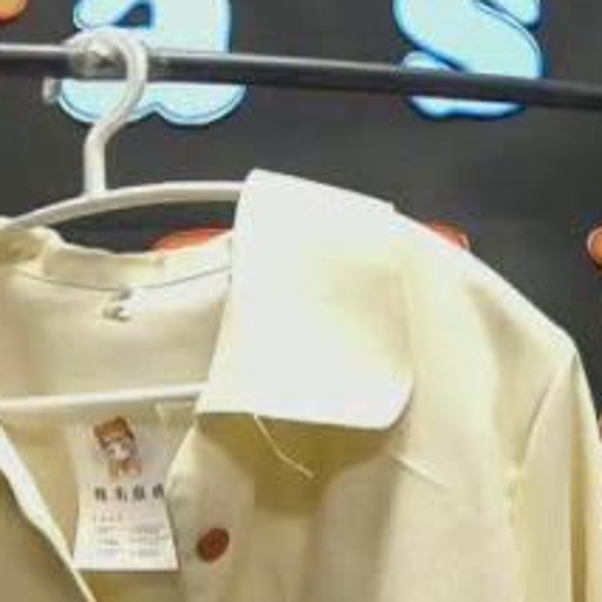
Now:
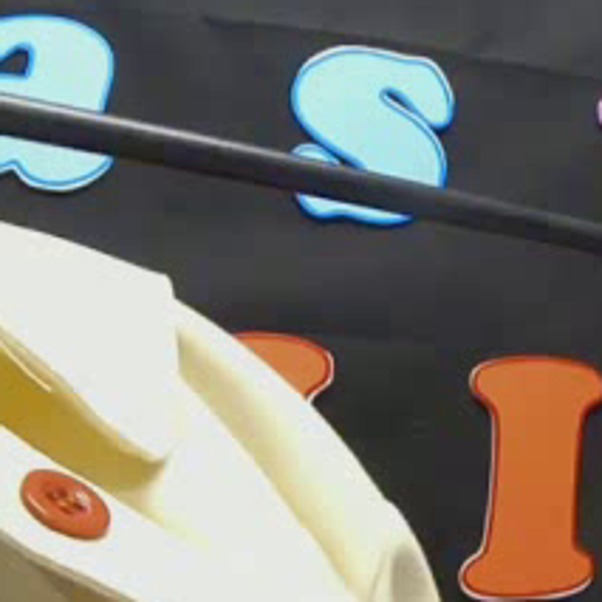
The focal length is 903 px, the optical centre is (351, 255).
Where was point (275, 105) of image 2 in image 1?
[381, 23]
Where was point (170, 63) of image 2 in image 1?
out of view
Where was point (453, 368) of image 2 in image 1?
[572, 237]
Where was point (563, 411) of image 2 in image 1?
out of view
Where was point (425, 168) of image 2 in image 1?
[523, 62]
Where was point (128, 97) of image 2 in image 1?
[247, 33]
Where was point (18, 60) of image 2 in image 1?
[141, 14]
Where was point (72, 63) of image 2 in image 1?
[191, 10]
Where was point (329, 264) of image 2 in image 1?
[452, 156]
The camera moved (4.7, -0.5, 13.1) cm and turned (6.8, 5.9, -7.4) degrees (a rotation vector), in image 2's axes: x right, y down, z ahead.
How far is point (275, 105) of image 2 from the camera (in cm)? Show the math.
Same point in image 1: (381, 23)
Lens distortion: too large to triangulate
Estimated depth ≈ 108.6 cm
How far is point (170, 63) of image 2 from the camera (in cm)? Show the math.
Same point in image 1: out of view, so can't triangulate
Estimated depth ≈ 107.2 cm
